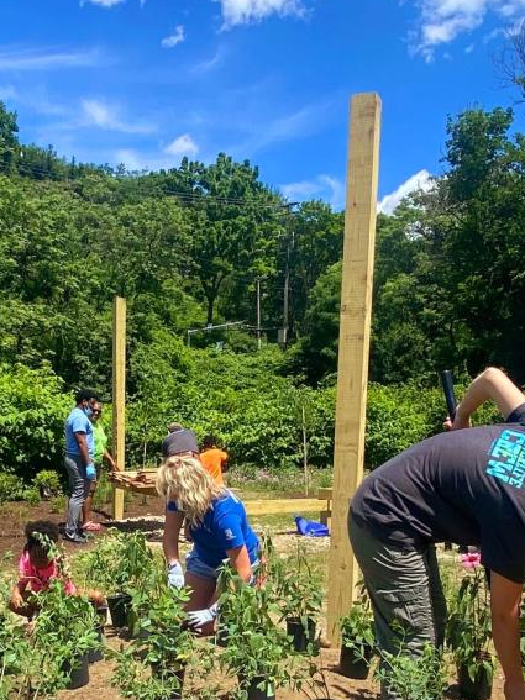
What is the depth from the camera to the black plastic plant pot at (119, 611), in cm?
441.8
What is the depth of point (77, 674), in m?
3.47
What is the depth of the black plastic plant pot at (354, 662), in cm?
363.9
